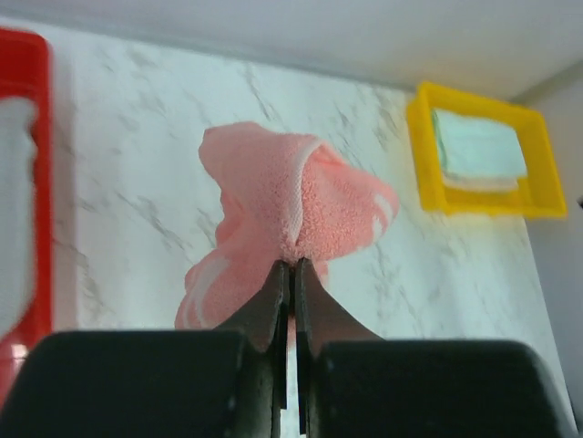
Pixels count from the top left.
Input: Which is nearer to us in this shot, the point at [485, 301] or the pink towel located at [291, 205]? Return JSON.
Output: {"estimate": "pink towel located at [291, 205]"}
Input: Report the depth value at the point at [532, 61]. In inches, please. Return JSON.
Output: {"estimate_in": 27.9}
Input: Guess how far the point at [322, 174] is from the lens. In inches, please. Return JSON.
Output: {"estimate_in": 6.0}
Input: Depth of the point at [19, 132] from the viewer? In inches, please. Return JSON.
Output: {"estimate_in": 15.2}
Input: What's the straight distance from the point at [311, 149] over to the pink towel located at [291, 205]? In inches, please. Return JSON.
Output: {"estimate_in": 1.1}
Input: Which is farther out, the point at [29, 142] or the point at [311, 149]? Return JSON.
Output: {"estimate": "point at [29, 142]"}
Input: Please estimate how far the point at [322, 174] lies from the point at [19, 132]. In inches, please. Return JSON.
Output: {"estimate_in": 15.7}
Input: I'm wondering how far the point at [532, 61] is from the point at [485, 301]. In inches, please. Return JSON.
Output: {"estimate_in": 19.2}
